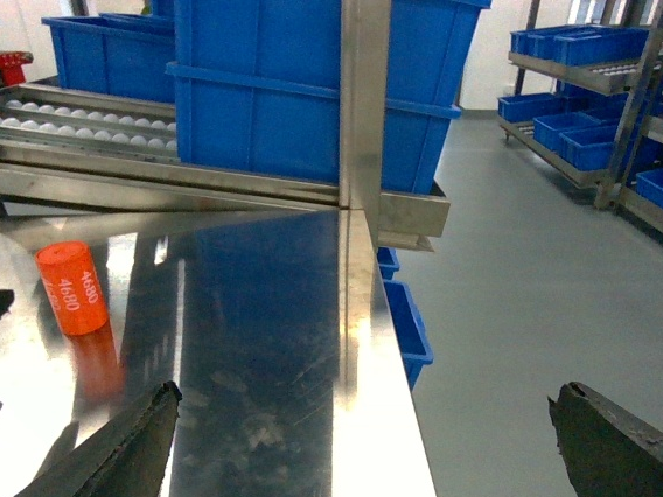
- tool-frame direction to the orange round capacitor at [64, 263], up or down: down
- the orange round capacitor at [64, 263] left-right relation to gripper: left
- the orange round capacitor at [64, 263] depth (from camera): 42.3 cm
